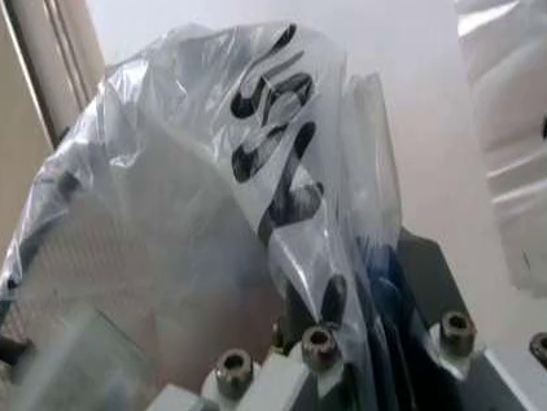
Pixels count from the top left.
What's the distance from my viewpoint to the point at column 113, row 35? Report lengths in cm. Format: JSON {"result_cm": 79.1}
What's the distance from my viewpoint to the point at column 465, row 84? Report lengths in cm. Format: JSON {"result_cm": 40.1}
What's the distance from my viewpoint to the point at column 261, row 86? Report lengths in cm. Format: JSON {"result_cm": 13.4}
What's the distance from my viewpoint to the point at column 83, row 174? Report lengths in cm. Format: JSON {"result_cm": 19.6}
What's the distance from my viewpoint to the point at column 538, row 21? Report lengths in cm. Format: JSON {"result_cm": 34.0}
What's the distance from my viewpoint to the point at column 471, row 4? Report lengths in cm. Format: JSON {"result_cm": 37.6}
